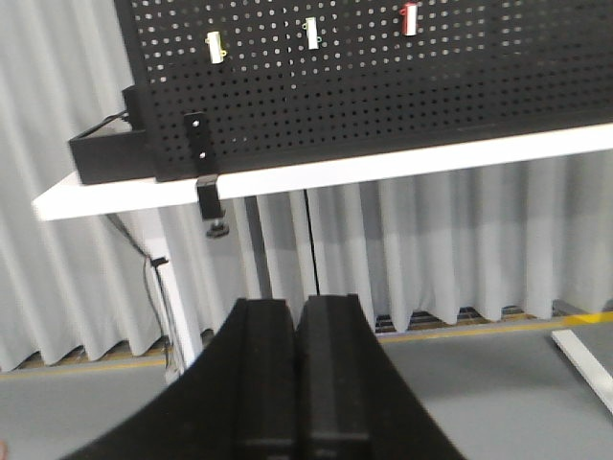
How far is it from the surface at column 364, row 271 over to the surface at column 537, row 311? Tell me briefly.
roughly 0.59 m
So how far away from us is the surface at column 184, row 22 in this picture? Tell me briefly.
Looks like 0.61 m.
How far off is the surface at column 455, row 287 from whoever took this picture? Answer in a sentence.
It's 1.55 m away.
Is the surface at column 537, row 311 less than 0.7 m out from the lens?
no
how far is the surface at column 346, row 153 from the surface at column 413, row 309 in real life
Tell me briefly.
1.07 m
